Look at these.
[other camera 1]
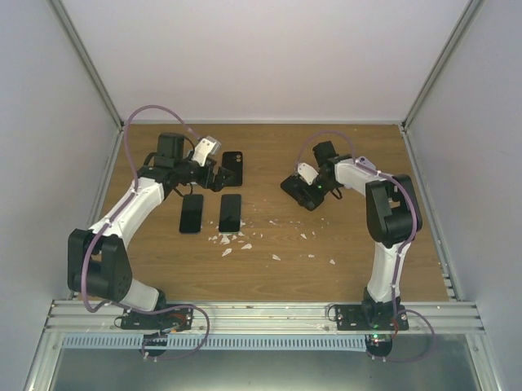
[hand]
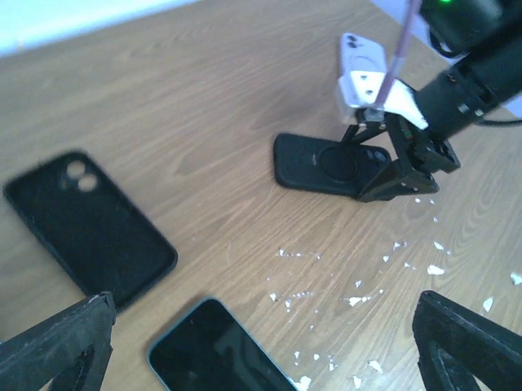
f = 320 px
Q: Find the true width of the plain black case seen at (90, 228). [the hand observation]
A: 7.7 centimetres.
